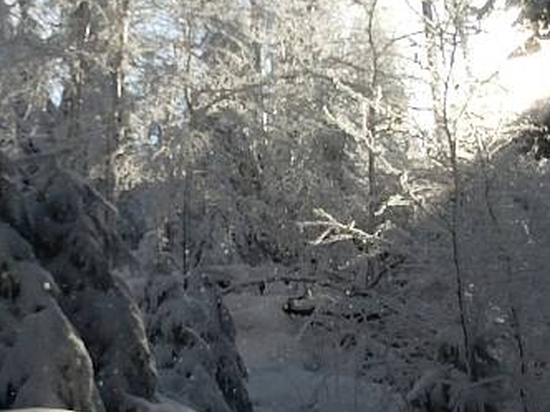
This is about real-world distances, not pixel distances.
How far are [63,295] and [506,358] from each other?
298 centimetres

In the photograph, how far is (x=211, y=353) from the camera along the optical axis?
8.84m

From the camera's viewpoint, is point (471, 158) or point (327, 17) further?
point (327, 17)

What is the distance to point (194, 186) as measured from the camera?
11.0 m

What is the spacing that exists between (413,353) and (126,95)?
15.4 ft

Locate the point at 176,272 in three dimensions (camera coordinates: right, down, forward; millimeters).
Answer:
(-1148, 767, 10591)

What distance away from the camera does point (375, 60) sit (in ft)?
38.8

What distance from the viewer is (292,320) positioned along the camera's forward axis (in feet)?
47.1

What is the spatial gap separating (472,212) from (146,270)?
7.55 meters

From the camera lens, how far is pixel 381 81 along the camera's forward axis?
12783mm

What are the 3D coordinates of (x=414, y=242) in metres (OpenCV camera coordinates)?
(0.92, 0.24, 6.27)

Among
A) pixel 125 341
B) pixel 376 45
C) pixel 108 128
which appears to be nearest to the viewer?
pixel 125 341

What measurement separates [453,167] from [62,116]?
5478 mm

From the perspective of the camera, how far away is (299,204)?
14.2 meters

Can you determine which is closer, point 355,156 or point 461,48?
point 461,48

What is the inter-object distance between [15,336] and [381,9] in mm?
8930

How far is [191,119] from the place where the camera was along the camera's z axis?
1018 cm

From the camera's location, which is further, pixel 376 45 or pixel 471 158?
pixel 376 45

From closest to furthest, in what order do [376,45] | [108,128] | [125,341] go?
[125,341] → [108,128] → [376,45]

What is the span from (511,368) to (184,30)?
627 centimetres

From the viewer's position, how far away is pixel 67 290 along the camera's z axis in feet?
20.6

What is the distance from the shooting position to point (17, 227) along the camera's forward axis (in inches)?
235

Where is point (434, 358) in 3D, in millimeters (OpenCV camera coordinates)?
(1056, 1022, 6324)
